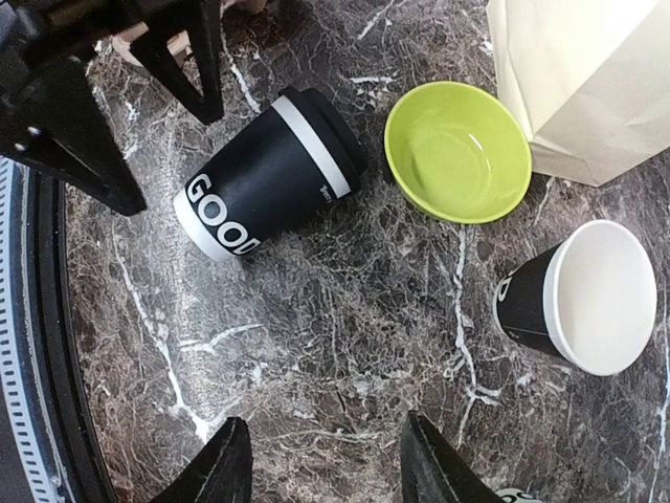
[INFO] viewer distance to the open cup located at (x=586, y=299): 0.161 m
[INFO] the point at (x=187, y=479) vs the point at (x=83, y=381) farther: the point at (x=83, y=381)
[INFO] 3D distance between the open cup located at (x=586, y=299) and the point at (x=40, y=415): 0.457 m
[INFO] direct distance the point at (x=264, y=58)–the point at (x=300, y=261): 0.201 m
[INFO] straight-line distance the point at (x=556, y=178) to the point at (x=345, y=147): 0.212 m
[INFO] less depth (the point at (x=345, y=147) vs the point at (x=556, y=178)): the point at (x=345, y=147)
[INFO] camera range to the point at (x=264, y=58): 0.309 m
[INFO] the point at (x=83, y=381) to the point at (x=187, y=479) straight line: 0.285 m
